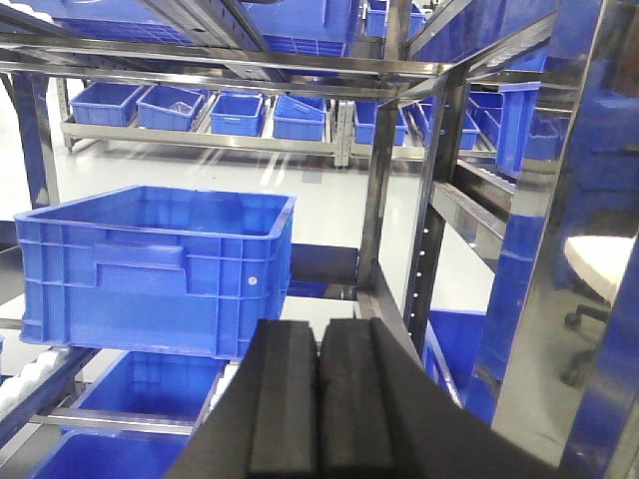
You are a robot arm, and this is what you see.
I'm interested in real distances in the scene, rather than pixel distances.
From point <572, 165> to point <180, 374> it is 1070 millimetres.
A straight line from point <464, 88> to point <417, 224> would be 242 millimetres long.
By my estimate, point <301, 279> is 992 millimetres from the camera.
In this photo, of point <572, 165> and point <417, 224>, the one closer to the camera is point <572, 165>.
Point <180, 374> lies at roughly 1119 millimetres from the camera.
